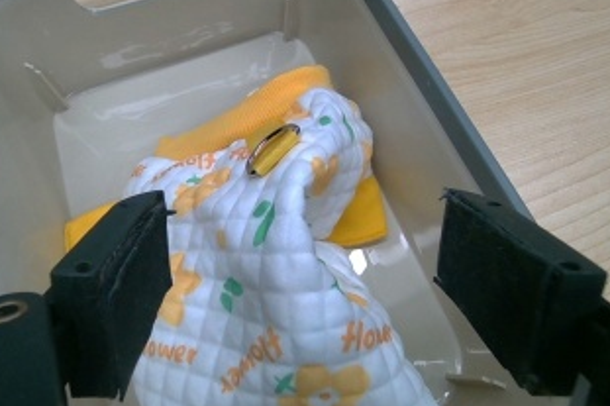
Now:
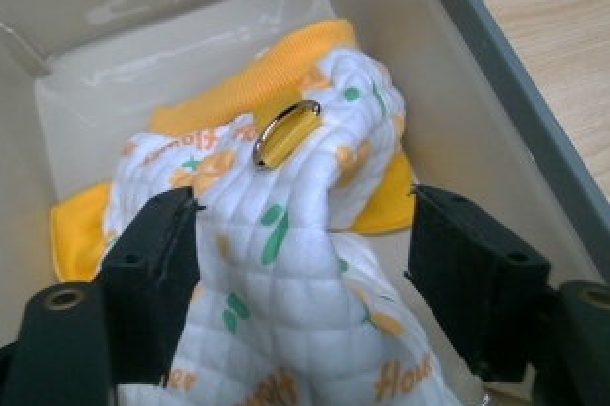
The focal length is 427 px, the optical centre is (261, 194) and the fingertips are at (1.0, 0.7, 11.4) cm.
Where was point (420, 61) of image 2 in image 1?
[384, 101]
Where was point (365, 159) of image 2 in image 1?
[336, 172]
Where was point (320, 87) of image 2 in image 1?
[300, 116]
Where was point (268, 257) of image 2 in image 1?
[258, 240]
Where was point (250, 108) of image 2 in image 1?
[243, 135]
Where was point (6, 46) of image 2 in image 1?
[34, 84]
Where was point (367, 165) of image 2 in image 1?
[339, 179]
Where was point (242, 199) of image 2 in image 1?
[237, 200]
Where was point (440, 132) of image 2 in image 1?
[402, 158]
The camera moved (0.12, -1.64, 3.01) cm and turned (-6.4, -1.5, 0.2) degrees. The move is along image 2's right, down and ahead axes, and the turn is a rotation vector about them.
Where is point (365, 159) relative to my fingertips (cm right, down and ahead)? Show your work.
In image 1: (336, 172)
Lens distortion: small
Corrected for the turn = (336, 172) rotated by (6.4, 1.5, -0.2) degrees = (348, 123)
Disparity in y = 123 - 159 = -36 px
Pixels from centre = 123 - 194 = -71 px
Depth = (focal length * move down - pixels from centre * move ahead) / disparity = (427 * (-1.64) - (-71) * 3.01) / (-36) = (-700.28 - (-213.71)) / (-36) = -486.57 / (-36) = 13.5 cm
Right of the camera = (x - centre x) * depth / focal length = (365 - 261) * 13.5 / 427 = 3.3 cm
Down from the camera = (y - centre y) * depth / focal length = (159 - 194) * 13.5 / 427 = -1.1 cm
From the fingertips = (right, down, depth) - fingertips = (3.3, -1.1, 13.5) - (1.0, 0.7, 11.4) = (2.3, -1.8, 2.1) cm
Between the fingers? no
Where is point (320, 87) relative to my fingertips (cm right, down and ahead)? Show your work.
In image 1: (300, 116)
Lens distortion: small
Corrected for the turn = (300, 116) rotated by (6.4, 1.5, -0.2) degrees = (312, 65)
Disparity in y = 65 - 87 = -22 px
Pixels from centre = 65 - 194 = -129 px
Depth = (focal length * move down - pixels from centre * move ahead) / disparity = (427 * (-1.64) - (-129) * 3.01) / (-22) = (-700.28 - (-388.29)) / (-22) = -311.99 / (-22) = 14.2 cm
Right of the camera = (x - centre x) * depth / focal length = (320 - 261) * 14.2 / 427 = 2.0 cm
Down from the camera = (y - centre y) * depth / focal length = (87 - 194) * 14.2 / 427 = -3.6 cm
From the fingertips = (right, down, depth) - fingertips = (2.0, -3.6, 14.2) - (1.0, 0.7, 11.4) = (1.0, -4.3, 2.8) cm
Between the fingers? no
